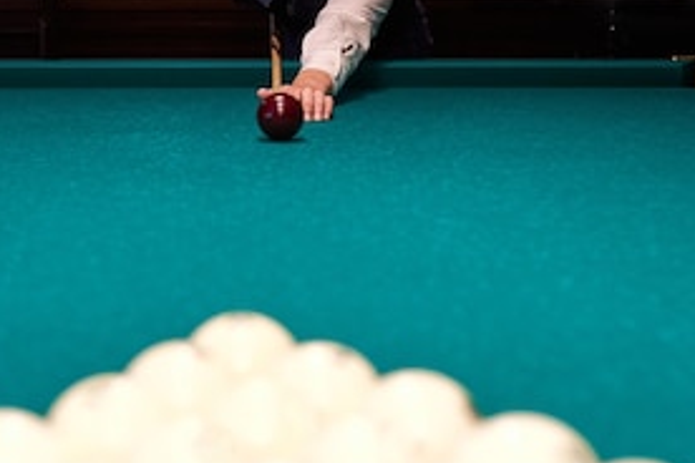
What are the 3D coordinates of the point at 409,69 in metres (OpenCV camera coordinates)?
(0.13, -0.35, 2.71)

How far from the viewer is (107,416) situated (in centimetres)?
69

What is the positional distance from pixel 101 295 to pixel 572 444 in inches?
20.4

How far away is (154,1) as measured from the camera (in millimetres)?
4539

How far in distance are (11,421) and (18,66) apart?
6.86 feet

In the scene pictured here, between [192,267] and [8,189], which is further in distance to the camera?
[8,189]

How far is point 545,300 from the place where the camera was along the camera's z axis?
1132mm

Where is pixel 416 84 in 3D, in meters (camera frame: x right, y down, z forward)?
(0.15, -0.32, 2.72)

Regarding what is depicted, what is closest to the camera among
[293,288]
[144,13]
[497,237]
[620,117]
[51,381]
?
[51,381]

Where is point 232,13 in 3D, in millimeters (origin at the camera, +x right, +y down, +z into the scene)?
(-417, -796, 4568)

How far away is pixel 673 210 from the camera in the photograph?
1.55m

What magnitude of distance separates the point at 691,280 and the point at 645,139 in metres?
0.88

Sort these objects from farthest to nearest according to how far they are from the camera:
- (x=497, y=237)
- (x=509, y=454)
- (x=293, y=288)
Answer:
(x=497, y=237) → (x=293, y=288) → (x=509, y=454)

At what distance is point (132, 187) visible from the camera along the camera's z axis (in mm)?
1576

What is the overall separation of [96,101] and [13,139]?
486 mm

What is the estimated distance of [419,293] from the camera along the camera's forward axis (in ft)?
3.72

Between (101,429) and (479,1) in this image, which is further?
(479,1)

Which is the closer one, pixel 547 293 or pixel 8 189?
pixel 547 293

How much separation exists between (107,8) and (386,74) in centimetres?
211

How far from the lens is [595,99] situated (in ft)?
8.49

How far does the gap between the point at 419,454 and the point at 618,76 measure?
88.1 inches

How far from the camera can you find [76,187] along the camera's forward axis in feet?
5.18

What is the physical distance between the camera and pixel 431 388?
0.75 m
